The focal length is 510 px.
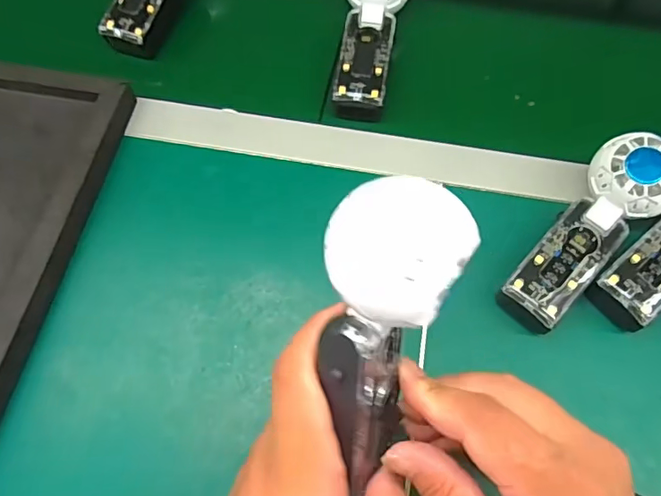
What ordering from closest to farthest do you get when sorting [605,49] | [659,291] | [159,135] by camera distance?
[659,291] < [159,135] < [605,49]

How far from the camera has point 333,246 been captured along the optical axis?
21.5cm

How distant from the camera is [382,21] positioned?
46.0cm

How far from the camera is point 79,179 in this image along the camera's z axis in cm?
39.5

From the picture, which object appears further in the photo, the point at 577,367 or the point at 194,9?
the point at 194,9

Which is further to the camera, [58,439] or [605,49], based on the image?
[605,49]

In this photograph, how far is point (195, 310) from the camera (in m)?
0.380

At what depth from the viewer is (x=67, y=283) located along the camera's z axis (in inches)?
15.27

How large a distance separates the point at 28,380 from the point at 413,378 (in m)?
0.273

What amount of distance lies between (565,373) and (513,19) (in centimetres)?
41.8

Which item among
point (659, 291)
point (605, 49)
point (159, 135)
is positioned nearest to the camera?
point (659, 291)

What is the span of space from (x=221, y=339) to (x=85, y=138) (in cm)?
19.1

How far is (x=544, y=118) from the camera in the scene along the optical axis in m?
0.591

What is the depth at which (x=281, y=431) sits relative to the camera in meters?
0.226

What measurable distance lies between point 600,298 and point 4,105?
1.617ft

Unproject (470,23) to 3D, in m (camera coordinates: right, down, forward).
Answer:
(0.166, -0.267, 0.593)

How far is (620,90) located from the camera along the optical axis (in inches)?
20.80

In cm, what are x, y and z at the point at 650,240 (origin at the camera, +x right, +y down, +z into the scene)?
(23.5, -0.5, 36.1)

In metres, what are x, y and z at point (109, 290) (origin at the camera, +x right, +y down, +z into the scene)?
(-0.162, 0.031, 0.388)

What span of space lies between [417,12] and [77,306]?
0.489 meters

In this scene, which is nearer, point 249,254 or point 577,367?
point 577,367

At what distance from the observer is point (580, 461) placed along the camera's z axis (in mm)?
199

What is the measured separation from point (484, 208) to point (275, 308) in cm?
18.4
